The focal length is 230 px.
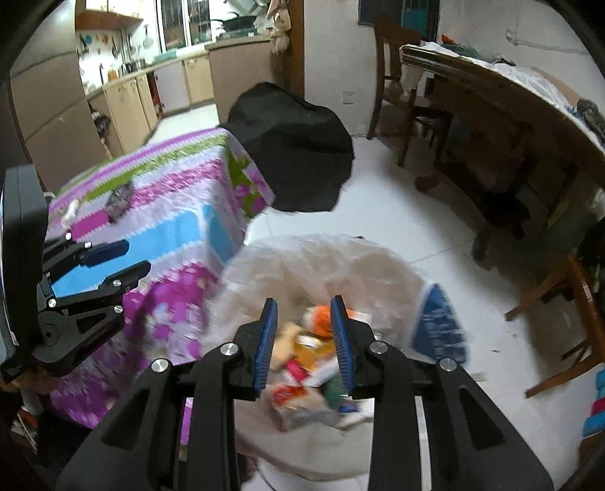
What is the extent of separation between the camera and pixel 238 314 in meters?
0.214

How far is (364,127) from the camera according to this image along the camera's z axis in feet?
5.041

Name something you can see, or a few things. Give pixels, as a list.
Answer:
- small pale scrap (72, 208)

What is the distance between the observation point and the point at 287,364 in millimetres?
292

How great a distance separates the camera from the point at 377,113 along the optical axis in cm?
139.2

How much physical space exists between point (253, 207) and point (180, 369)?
54.9 centimetres

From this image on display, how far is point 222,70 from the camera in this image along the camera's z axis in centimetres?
115.6

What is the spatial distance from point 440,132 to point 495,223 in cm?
86.8

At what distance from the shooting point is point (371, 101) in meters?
1.376

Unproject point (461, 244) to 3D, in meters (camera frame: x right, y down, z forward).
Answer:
(0.726, -0.021, 0.898)

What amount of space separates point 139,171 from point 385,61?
160.8cm

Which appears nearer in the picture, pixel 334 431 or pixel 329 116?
pixel 334 431

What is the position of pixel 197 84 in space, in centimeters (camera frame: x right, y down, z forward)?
(-137.9, -211.4, 216.7)

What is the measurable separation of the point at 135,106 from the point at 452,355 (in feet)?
8.508

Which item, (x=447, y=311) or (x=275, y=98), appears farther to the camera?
(x=275, y=98)

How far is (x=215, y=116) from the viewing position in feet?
6.799

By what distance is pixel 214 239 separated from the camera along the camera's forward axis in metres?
0.268

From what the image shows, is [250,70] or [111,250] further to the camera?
[250,70]
